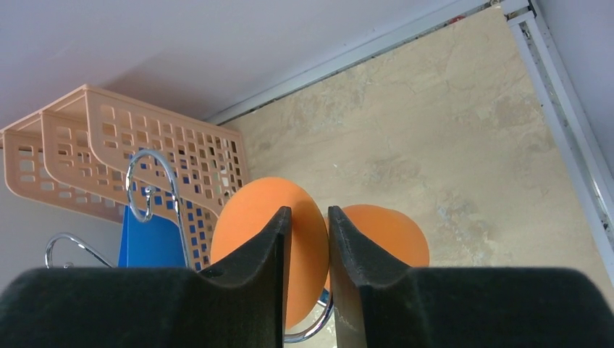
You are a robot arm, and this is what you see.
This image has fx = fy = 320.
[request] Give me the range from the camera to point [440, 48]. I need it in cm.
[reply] 45.1 cm
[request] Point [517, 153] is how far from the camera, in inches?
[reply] 16.0 in
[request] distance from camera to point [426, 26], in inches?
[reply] 18.2 in
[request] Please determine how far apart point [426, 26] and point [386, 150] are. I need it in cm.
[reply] 19.1 cm
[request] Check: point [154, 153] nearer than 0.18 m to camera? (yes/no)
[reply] no
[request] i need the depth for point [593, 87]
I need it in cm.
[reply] 36.5 cm
